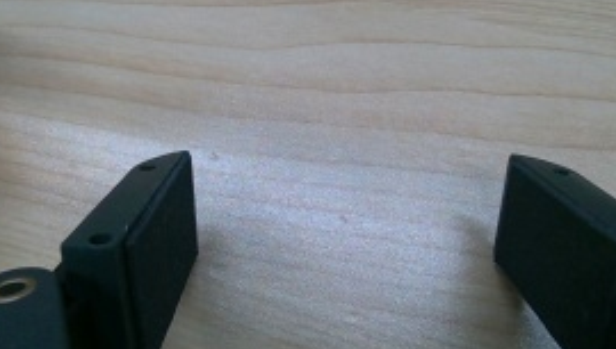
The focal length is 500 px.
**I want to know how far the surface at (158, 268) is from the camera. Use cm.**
7.3 cm

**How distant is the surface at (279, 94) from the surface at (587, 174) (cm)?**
7.4 cm

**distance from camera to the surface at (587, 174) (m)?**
0.112 m

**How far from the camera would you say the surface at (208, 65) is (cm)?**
12.7 cm

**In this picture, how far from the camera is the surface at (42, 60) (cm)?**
12.8 cm

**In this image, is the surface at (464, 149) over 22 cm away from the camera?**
no

